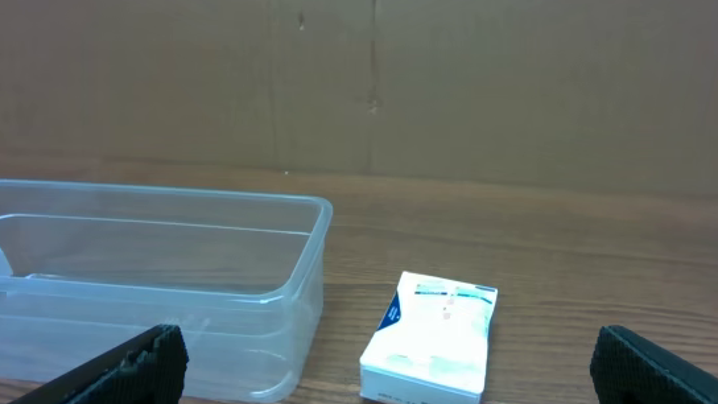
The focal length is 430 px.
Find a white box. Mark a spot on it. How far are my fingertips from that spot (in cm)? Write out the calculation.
Where the fingertips would meet: pixel (382, 349), depth ≈ 9.5 cm
White box: pixel (423, 359), depth ≈ 28.1 cm
Forward = object depth - fingertip depth = 28.1 - 9.5 = 18.6 cm
Right of the fingertips ≈ 2.7 cm
Down from the fingertips ≈ 7.5 cm
Straight-line distance = sqrt(forward^2 + right^2 + down^2) = sqrt(18.6^2 + 2.7^2 + 7.5^2) = 20.2 cm
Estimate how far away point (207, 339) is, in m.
0.26
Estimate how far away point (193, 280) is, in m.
0.40
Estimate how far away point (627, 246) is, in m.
0.48
